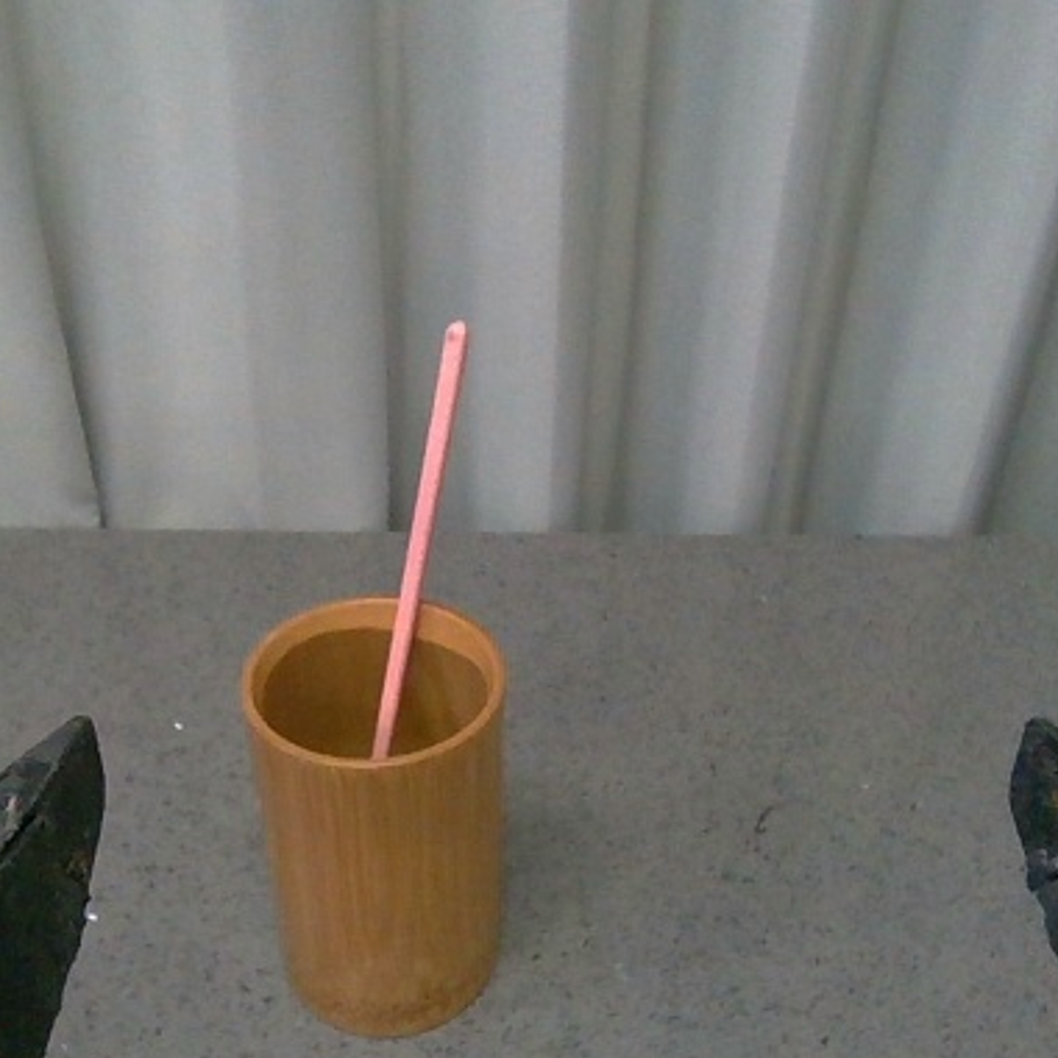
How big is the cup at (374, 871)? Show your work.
Physical size ≈ 14.7 cm
Endpoints: (374, 599), (374, 1034)
Apparent size = 1034 − 599 = 435 px
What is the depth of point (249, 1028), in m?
0.381
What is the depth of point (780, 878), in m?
0.437
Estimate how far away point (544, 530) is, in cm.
66.5
